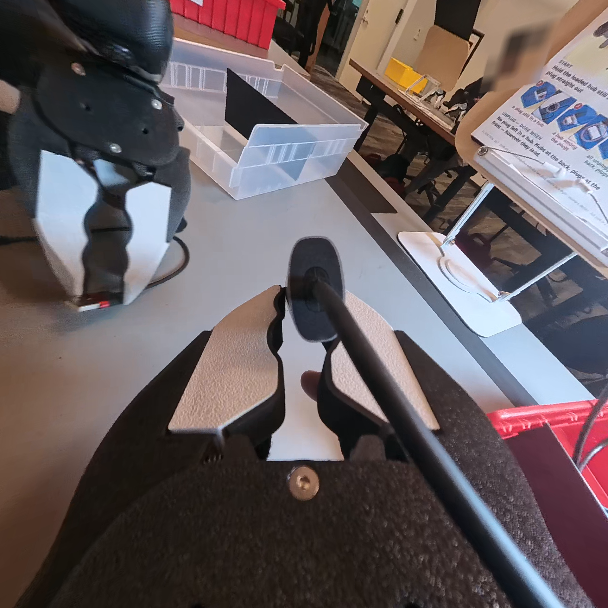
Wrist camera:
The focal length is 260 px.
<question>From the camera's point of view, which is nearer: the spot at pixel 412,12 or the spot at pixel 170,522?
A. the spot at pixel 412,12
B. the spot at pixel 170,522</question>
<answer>B</answer>
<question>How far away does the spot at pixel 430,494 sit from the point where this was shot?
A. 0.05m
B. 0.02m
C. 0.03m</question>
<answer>A</answer>
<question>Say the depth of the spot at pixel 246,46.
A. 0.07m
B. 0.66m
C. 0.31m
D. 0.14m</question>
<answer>B</answer>
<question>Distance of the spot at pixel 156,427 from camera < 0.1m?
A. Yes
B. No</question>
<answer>A</answer>
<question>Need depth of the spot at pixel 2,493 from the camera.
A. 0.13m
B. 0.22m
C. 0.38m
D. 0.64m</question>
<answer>A</answer>
